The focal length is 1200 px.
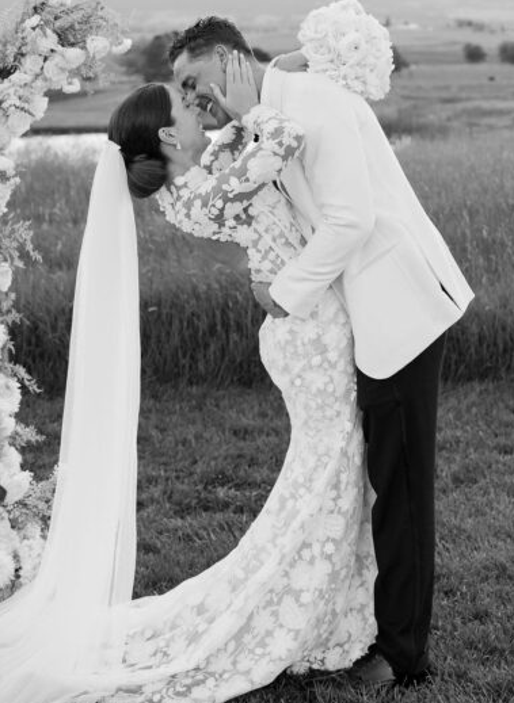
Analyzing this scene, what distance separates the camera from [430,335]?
15.2 ft

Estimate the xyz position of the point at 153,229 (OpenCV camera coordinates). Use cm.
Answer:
(-113, -134, 1311)

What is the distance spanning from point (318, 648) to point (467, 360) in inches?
210

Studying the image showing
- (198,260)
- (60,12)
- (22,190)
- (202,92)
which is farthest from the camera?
(22,190)

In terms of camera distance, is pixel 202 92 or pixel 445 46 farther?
pixel 445 46

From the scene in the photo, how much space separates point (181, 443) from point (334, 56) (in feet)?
15.5

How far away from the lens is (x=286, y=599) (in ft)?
16.4

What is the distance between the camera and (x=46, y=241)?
12.6 meters

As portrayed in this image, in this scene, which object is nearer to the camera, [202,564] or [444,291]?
[444,291]

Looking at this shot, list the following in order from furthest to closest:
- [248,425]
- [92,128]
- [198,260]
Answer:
1. [92,128]
2. [198,260]
3. [248,425]

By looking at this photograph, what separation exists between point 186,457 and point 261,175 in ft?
14.6

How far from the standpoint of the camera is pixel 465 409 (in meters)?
9.30

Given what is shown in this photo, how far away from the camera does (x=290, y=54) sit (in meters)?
4.67

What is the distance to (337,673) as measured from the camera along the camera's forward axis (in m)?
5.17

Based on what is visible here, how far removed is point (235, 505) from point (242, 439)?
135cm

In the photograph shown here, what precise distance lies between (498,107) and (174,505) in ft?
96.7

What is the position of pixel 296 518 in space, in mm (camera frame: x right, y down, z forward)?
(163, 679, 4979)

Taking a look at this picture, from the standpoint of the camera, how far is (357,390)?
486 cm

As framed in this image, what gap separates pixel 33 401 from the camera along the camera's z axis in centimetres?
1012

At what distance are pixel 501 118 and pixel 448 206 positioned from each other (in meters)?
20.5

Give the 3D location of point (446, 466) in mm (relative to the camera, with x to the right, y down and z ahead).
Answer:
(1271, 767, 8058)

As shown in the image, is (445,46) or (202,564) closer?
(202,564)

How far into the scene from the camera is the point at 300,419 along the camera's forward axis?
4.98m
